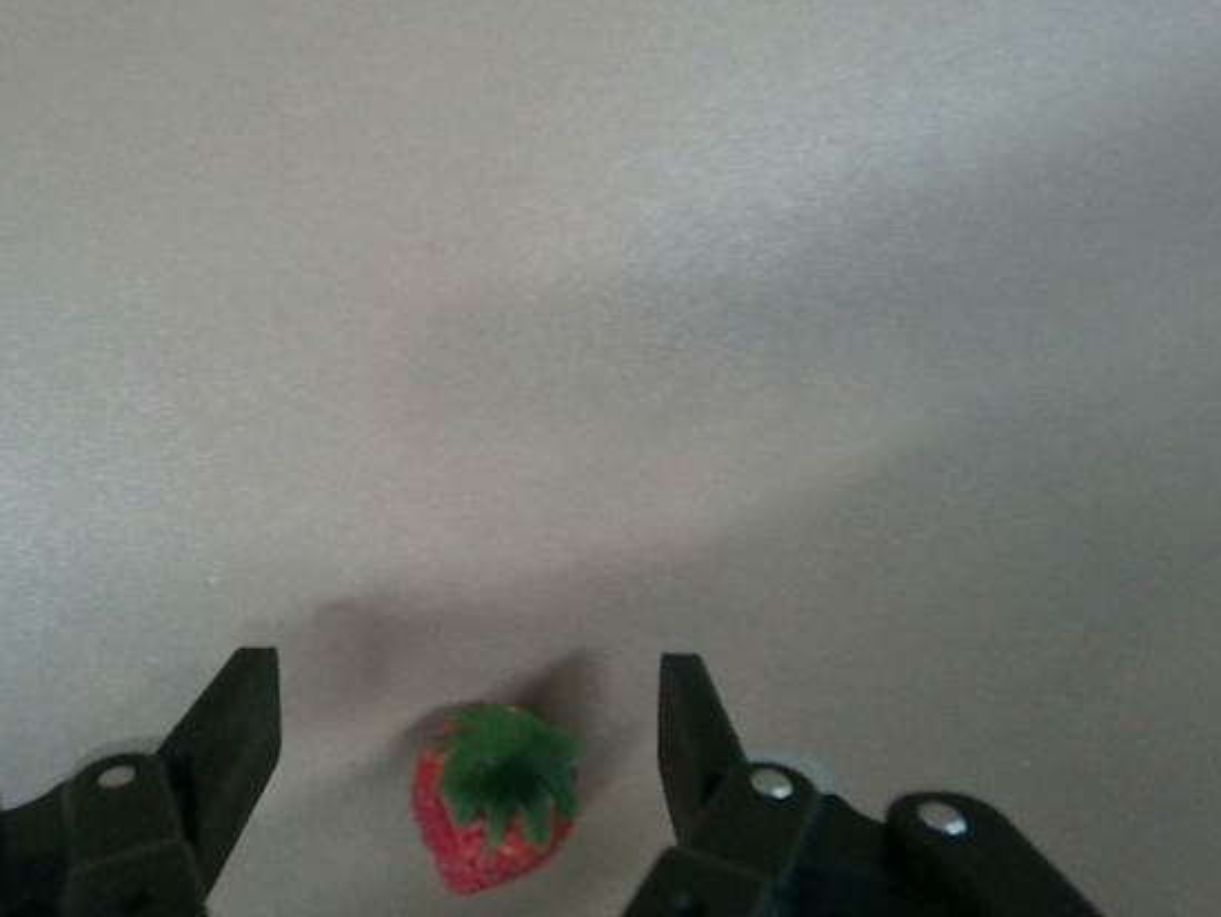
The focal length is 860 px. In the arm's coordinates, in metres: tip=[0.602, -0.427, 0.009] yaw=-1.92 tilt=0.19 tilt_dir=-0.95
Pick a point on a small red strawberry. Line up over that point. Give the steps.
Small red strawberry: at (496, 824)
Spot straight below the gripper: (467, 719)
Error right in the image ≈ 0.005 m
Error up in the image ≈ -0.015 m
Image right, in the arm's axes = (cos(yaw), sin(yaw)) = (cos(-1.92), sin(-1.92)) = (-0.342, -0.940)
Image up, in the arm's axes = (-sin(yaw), cos(yaw)) = (0.940, -0.342)
Move = error right * image right + error up * image up = 0.005 * (-0.342, -0.940) + (-0.015) * (0.940, -0.342) = (-0.016, 0.000) m
Goal = tip + move = (0.602, -0.427) + (-0.016, 0.000) = (0.586, -0.427) m
Length of the move = sqrt((-0.016)^2 + 0.000^2) = 0.016 m
Lined up already (within 0.02 m)? 0.016 < 0.02, so yes
